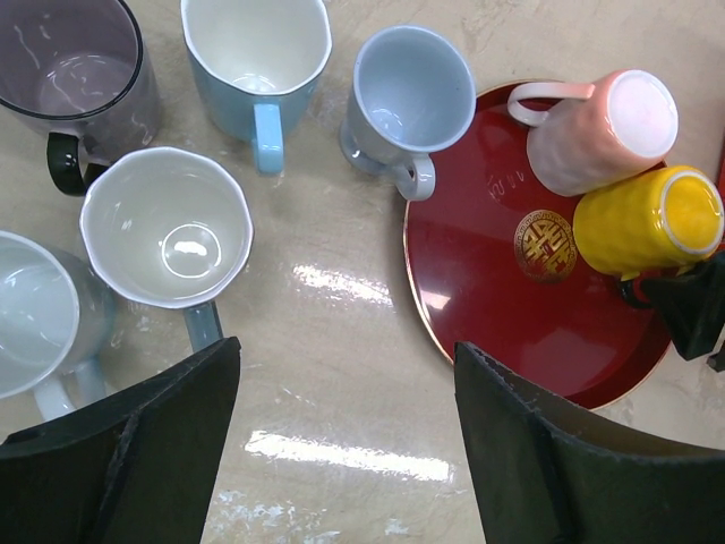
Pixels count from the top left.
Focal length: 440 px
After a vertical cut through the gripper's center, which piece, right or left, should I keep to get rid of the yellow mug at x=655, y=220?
Left.
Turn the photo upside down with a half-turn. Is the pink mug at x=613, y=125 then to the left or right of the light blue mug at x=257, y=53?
Left.
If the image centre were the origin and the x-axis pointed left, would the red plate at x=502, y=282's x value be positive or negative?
Negative.
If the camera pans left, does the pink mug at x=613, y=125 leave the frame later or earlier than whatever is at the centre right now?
Earlier.
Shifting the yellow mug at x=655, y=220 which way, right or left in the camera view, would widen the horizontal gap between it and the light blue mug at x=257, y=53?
Right.
